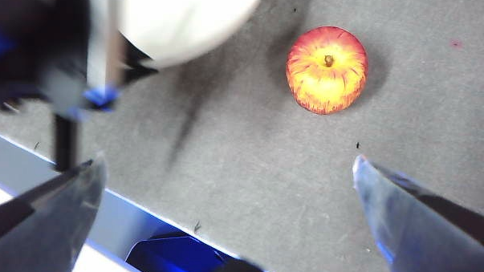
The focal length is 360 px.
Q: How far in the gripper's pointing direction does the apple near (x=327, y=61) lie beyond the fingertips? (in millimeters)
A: 173 millimeters
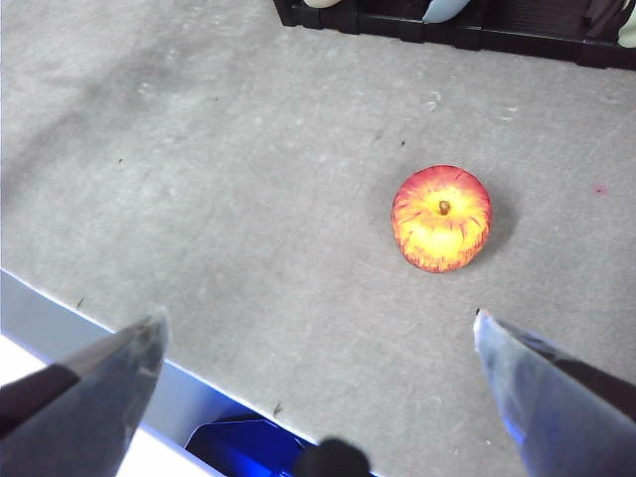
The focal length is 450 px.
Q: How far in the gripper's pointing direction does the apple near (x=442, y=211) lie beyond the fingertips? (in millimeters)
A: 173 millimeters
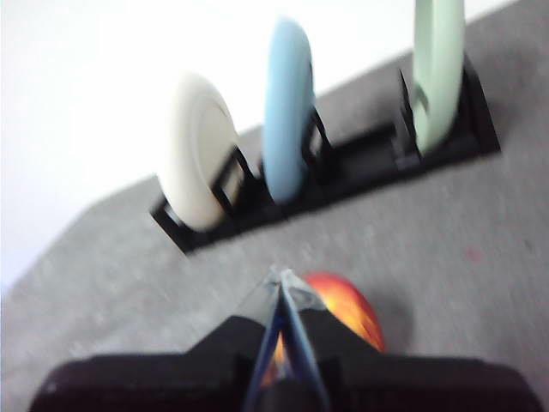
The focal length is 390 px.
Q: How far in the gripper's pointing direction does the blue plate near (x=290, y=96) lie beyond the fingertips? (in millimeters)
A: 256 millimeters
